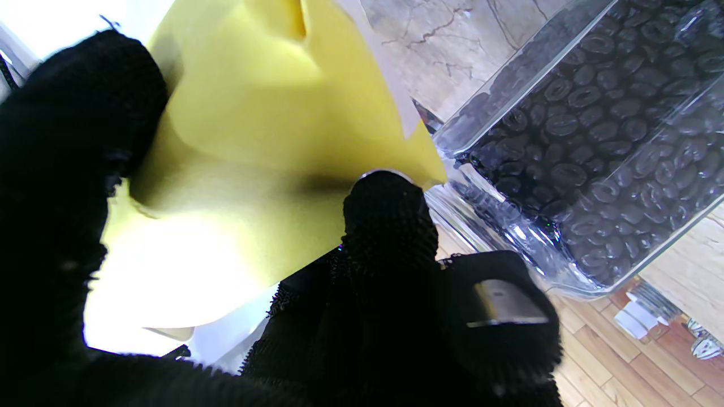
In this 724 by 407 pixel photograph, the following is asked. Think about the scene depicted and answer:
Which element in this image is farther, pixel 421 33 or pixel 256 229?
pixel 421 33

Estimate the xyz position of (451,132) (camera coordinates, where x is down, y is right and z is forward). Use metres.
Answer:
(-0.042, 0.051, 0.161)

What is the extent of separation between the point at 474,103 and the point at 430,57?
26.5 centimetres

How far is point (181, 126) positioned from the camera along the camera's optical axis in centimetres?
10.1

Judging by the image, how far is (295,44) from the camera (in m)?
0.090

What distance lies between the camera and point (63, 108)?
79mm

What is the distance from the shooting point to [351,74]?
0.100 m

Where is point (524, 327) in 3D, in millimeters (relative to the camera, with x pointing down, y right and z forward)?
(28, 42, 75)

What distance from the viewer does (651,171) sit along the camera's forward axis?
0.116m

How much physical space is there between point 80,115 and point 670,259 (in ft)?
1.497

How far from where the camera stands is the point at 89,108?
83mm

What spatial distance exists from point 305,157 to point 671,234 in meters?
0.151

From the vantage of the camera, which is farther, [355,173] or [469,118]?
[469,118]

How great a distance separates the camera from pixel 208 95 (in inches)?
3.85

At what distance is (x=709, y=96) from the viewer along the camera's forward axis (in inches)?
4.34

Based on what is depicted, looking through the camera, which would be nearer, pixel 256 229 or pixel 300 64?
pixel 300 64

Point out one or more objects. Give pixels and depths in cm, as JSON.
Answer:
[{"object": "yellow wall", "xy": [254, 142], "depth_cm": 10.7}]
